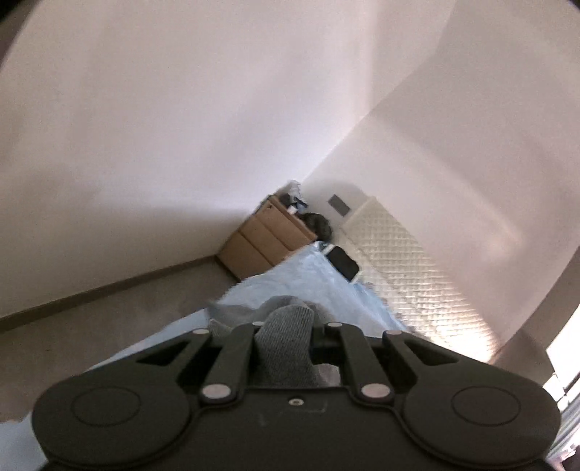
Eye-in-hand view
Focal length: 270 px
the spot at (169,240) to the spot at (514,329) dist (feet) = 8.8
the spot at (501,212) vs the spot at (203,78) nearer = spot at (203,78)
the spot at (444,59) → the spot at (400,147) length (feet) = 3.4
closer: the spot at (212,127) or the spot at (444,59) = spot at (212,127)
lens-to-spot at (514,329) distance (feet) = 5.7
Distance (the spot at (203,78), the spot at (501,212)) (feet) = 7.4
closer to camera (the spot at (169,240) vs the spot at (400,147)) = spot at (169,240)
